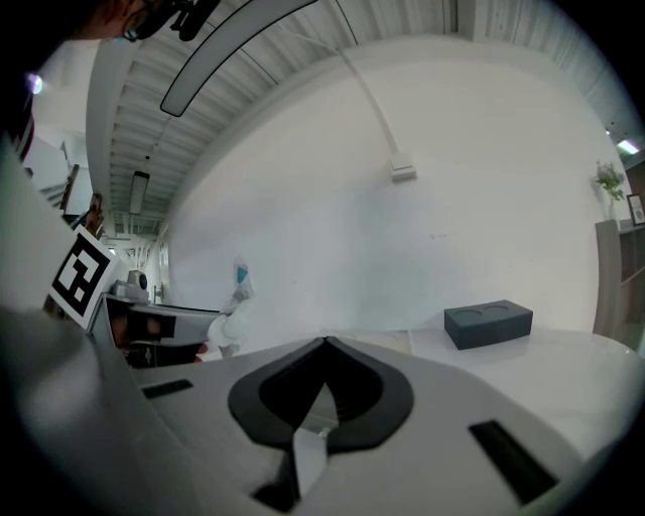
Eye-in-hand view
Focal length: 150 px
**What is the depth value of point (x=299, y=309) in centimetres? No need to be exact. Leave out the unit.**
66

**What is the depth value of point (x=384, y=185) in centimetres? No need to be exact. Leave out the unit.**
50

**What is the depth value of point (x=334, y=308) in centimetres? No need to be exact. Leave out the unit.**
59

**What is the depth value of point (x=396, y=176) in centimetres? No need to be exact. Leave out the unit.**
46

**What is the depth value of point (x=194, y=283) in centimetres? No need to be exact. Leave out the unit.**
122

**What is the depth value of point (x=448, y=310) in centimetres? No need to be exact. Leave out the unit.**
40

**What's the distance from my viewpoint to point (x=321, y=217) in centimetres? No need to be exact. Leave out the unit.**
61

